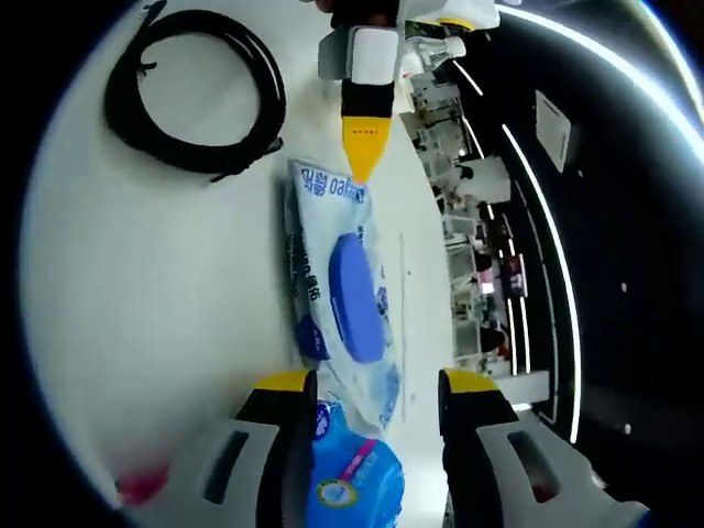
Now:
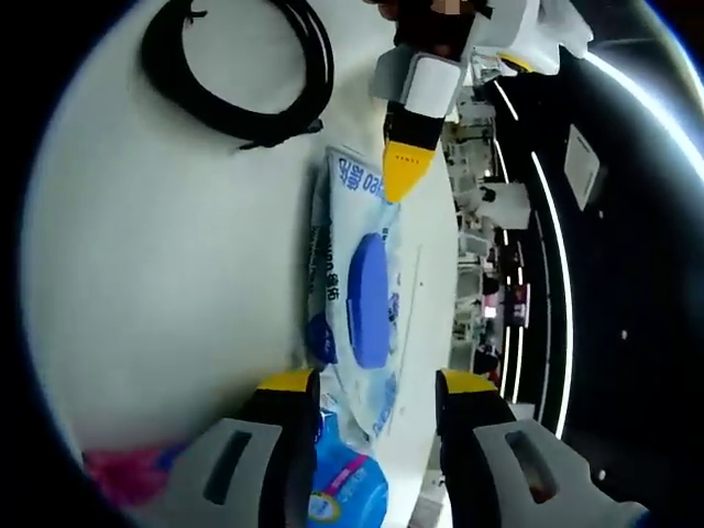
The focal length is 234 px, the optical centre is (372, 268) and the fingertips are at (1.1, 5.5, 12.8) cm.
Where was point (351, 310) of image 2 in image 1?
[337, 309]
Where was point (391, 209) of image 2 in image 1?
[362, 207]
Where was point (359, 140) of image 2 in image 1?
[319, 148]
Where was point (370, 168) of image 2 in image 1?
[333, 173]
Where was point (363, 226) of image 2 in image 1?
[336, 228]
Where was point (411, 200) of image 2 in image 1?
[382, 189]
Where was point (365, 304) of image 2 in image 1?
[350, 300]
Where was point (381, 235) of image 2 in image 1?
[357, 234]
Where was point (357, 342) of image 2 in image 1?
[348, 338]
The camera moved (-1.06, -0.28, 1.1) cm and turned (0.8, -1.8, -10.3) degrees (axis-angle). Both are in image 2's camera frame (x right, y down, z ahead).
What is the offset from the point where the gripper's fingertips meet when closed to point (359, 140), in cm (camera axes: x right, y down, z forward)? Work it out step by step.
Same point in image 1: (319, 148)
Lens distortion: too large to triangulate
Estimated depth ≈ 18.2 cm
Right of the camera ≈ -1.2 cm
Down from the camera ≈ -11.2 cm
Offset = (right, down, depth) - fingertips = (-1.2, -11.2, 18.2) - (1.1, 5.5, 12.8) = (-2.3, -16.7, 5.4) cm
Between the fingers? no
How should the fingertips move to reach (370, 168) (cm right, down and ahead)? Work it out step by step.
Same point in image 1: (333, 173)
Lens distortion: too large to triangulate
Estimated depth ≈ 16.1 cm
Right of the camera ≈ -0.2 cm
Down from the camera ≈ -7.3 cm
Offset = (right, down, depth) - fingertips = (-0.2, -7.3, 16.1) - (1.1, 5.5, 12.8) = (-1.3, -12.8, 3.3) cm
Between the fingers? no
